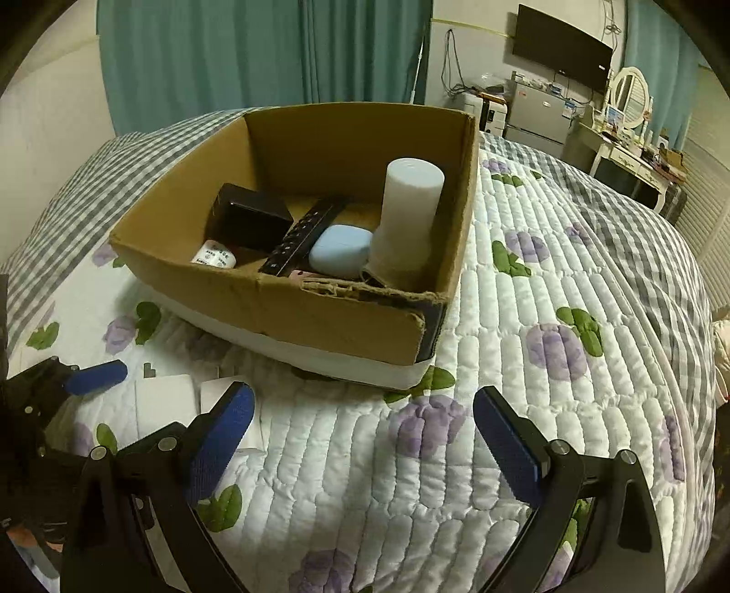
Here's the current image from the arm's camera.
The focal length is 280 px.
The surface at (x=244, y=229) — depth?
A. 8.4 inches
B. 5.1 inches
A
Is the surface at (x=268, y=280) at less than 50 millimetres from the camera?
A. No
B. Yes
A
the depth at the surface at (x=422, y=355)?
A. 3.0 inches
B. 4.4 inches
B
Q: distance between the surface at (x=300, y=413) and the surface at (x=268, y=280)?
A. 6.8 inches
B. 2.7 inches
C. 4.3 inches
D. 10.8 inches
C
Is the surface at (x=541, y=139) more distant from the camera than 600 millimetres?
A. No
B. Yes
B
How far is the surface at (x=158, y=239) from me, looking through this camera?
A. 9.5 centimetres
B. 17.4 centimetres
B
